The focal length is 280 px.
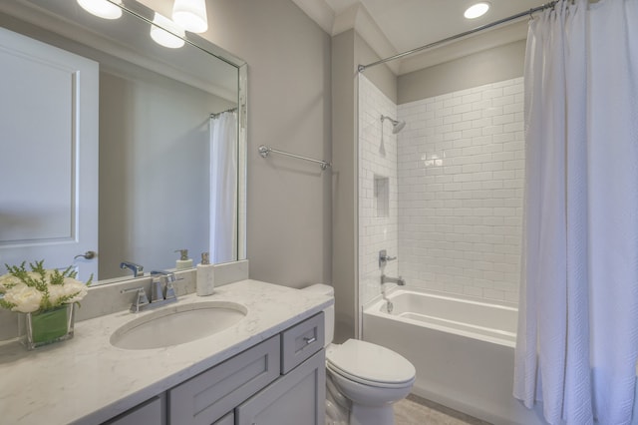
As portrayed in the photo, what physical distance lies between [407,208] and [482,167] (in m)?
0.73

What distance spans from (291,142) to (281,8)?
809 millimetres

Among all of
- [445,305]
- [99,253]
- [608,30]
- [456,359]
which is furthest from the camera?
[445,305]

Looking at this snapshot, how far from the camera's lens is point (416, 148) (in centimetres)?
271

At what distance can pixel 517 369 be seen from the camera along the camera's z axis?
4.97ft

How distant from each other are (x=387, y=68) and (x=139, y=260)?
8.35ft

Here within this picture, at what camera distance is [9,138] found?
81 cm

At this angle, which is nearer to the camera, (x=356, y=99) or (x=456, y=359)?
(x=456, y=359)

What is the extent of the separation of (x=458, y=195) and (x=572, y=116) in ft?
3.78

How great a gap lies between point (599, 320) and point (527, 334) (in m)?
0.30

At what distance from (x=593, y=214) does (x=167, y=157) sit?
1.97 m

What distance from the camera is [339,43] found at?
2.14 meters

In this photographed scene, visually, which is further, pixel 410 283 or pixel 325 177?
pixel 410 283

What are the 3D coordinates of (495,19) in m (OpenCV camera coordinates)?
(1.34, -1.46, 2.12)

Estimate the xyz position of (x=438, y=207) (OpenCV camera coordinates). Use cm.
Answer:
(111, -5, 261)

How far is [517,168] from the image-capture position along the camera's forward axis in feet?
7.45

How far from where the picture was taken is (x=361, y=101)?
2174 millimetres

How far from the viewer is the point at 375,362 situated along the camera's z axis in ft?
4.78

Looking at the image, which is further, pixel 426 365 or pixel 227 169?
pixel 426 365

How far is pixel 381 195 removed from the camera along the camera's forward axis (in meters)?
2.65

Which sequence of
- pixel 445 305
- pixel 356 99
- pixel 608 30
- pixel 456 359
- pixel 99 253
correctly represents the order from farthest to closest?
pixel 445 305
pixel 356 99
pixel 456 359
pixel 608 30
pixel 99 253

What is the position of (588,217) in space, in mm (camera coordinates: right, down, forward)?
(1291, 26, 1345)

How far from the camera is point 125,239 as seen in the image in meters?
1.07
